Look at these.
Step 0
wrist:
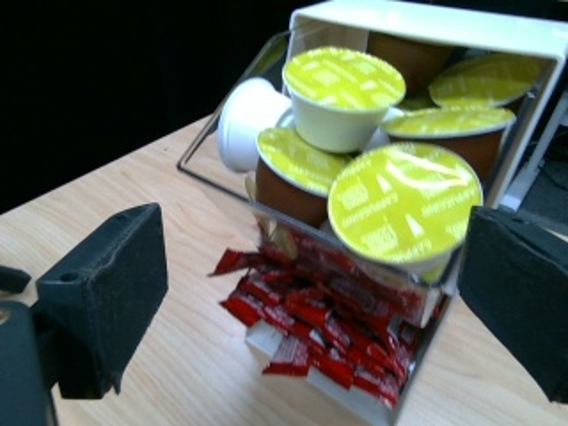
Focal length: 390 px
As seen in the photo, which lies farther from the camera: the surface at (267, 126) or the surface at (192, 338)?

the surface at (192, 338)

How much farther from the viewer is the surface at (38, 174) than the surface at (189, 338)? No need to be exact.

38 in

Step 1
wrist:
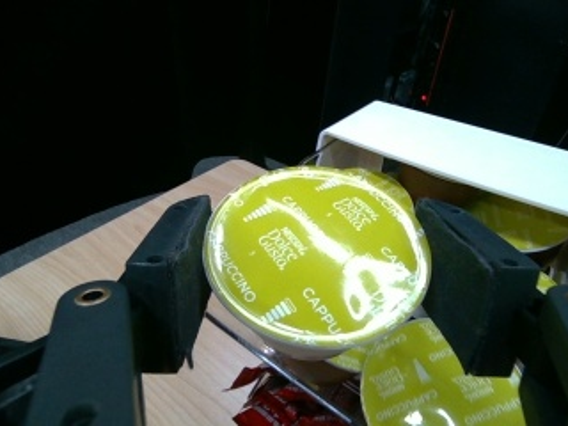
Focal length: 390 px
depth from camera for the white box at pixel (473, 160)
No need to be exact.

8 in

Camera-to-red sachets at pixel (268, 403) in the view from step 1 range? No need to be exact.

10 in

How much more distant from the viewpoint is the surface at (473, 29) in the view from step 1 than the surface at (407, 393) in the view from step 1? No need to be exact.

54 in

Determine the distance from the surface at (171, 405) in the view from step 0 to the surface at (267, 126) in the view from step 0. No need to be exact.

9 in

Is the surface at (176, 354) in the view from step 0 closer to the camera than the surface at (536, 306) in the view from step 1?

no

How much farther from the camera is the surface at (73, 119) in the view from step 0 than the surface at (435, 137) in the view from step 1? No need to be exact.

43 in

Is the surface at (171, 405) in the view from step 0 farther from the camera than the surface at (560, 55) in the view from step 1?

no

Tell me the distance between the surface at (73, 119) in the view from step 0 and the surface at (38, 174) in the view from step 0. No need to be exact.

9 in

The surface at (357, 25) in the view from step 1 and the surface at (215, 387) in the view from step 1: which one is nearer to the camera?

the surface at (215, 387) in the view from step 1

